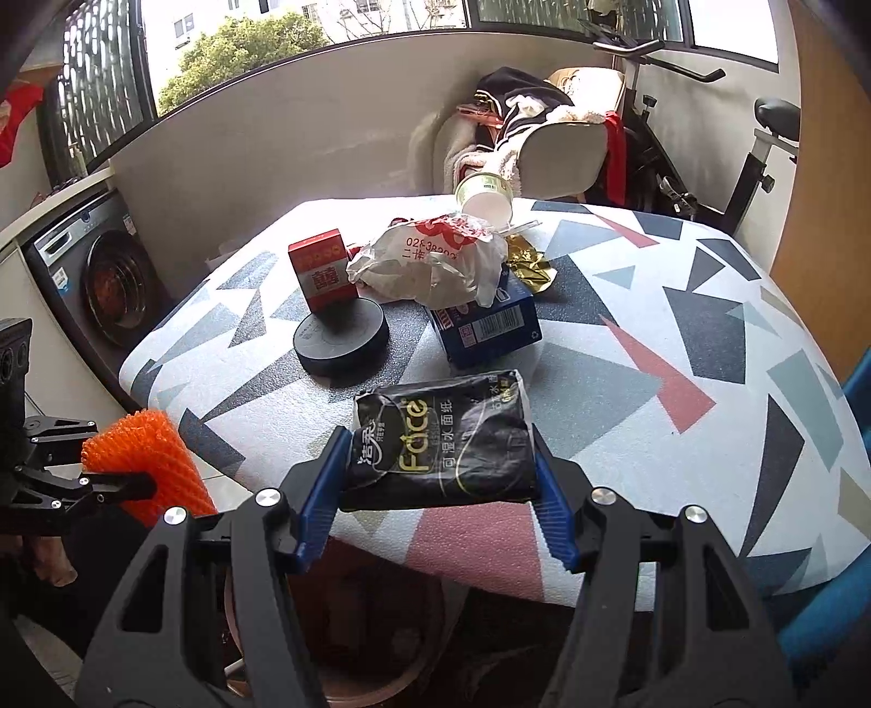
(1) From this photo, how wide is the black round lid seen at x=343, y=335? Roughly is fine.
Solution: About 3 inches.
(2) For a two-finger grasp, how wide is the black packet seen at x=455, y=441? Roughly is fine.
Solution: 2 inches or so.
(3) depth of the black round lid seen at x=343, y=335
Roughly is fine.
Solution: Approximately 12 inches.
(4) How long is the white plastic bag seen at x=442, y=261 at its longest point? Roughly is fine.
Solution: It measures roughly 4 inches.
